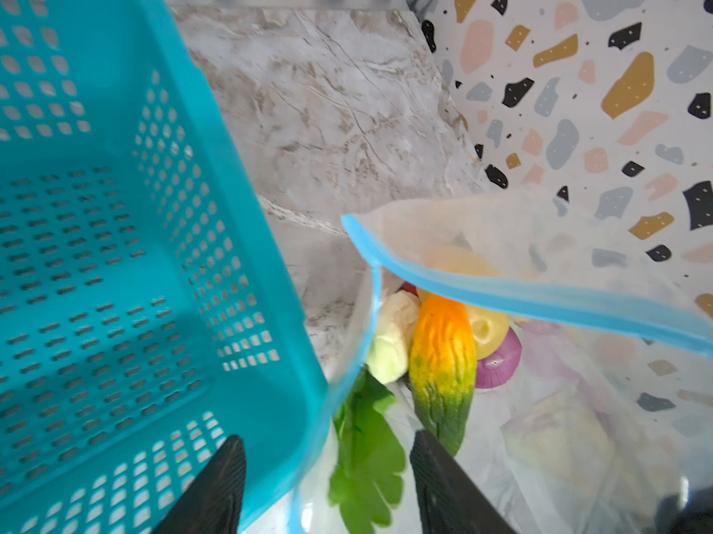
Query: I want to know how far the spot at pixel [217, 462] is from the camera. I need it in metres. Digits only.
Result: 0.074
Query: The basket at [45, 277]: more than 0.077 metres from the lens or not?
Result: Yes
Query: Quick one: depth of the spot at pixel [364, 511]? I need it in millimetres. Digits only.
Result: 140
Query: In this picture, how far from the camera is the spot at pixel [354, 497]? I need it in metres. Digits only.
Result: 0.144
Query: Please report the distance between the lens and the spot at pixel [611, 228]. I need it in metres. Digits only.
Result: 0.471
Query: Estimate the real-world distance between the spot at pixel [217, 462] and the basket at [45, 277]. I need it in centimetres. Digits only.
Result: 19.7
